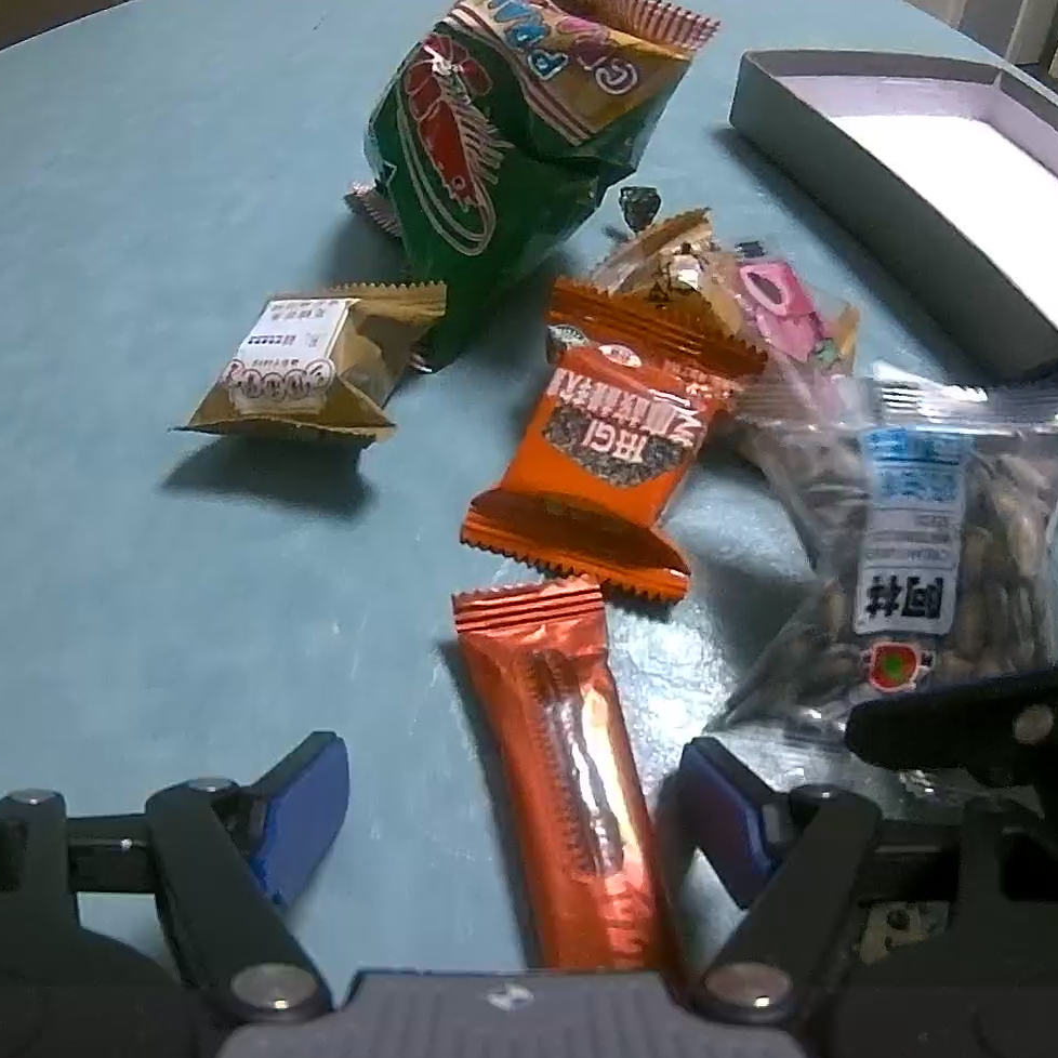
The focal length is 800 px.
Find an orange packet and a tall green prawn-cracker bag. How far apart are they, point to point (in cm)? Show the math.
Orange packet: pixel (531, 644), depth ≈ 16.7 cm
Tall green prawn-cracker bag: pixel (537, 91), depth ≈ 17.8 cm
Gap across the image ≈ 13.5 cm
Depth gap = 17.8 - 16.7 = 1.1 cm
Total distance = √(gap across the image² + depth gap²) = √(13.5² + 1.1²) = 13.5 cm
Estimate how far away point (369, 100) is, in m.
0.324
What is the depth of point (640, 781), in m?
0.154
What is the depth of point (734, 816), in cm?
11.2
